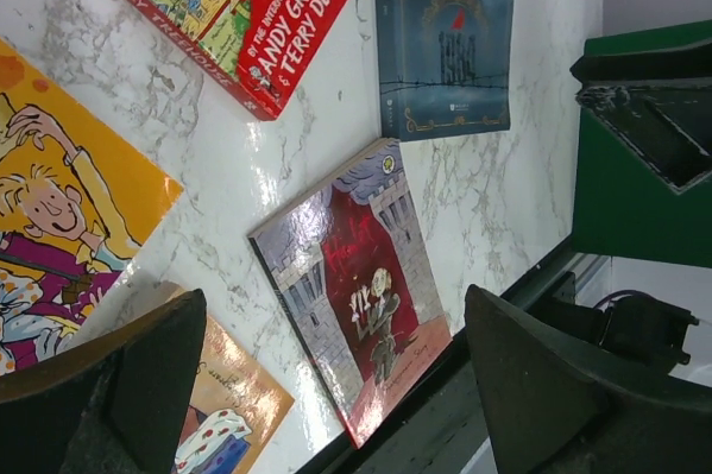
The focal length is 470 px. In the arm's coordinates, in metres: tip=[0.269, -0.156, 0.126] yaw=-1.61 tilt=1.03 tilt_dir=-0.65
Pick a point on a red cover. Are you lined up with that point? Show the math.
Red cover: at (293, 4)
Going straight down, the gripper lands at: (172, 258)
Gap right in the picture ≈ 0.061 m
Gap up in the picture ≈ 0.132 m
Picture right, in the arm's axes = (cos(yaw), sin(yaw)) = (cos(-1.61), sin(-1.61)) = (-0.039, -0.999)
Picture up, in the arm's axes = (-sin(yaw), cos(yaw)) = (0.999, -0.039)
Move = gap right · picture right + gap up · picture up = 0.061 · (-0.039, -0.999) + 0.132 · (0.999, -0.039) = (0.129, -0.066) m
Goal = tip + move = (0.269, -0.156) + (0.129, -0.066) = (0.398, -0.222) m
Distance to move = √(0.129² + (-0.066)²) = 0.145 m
Lined up (within 0.02 m)? 0.145 ≥ 0.02, so no
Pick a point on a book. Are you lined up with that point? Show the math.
Book: at (344, 253)
Going straight down, the gripper lands at: (172, 258)
Gap right in the picture ≈ 0.116 m
Gap up in the picture ≈ -0.008 m
Picture right, in the arm's axes = (cos(yaw), sin(yaw)) = (cos(-1.61), sin(-1.61)) = (-0.039, -0.999)
Picture up, in the arm's axes = (-sin(yaw), cos(yaw)) = (0.999, -0.039)
Move = gap right · picture right + gap up · picture up = 0.116 · (-0.039, -0.999) + (-0.008) · (0.999, -0.039) = (-0.013, -0.116) m
Goal = tip + move = (0.269, -0.156) + (-0.013, -0.116) = (0.256, -0.272) m
Distance to move = √((-0.013)² + (-0.116)²) = 0.117 m
Lined up (within 0.02 m)? 0.117 ≥ 0.02, so no
